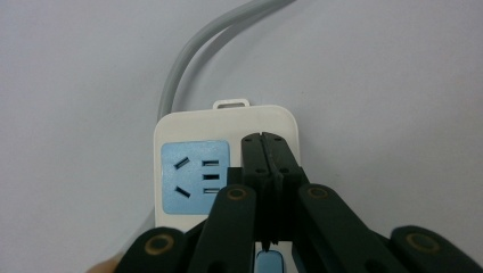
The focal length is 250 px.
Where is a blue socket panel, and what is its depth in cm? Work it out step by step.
Pixel: (194, 176)
Opposite edges: (195, 141), (195, 214)
Span in the image = 214 - 141 = 73 px
Real span ~ 3.4 cm
Distance from the camera = focal length * real span / span in the image = 250 * 3.4 / 73 = 11.6 cm
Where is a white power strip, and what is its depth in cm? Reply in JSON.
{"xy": [188, 129], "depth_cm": 12.1}
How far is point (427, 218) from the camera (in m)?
0.124
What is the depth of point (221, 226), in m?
0.059
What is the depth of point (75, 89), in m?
0.171
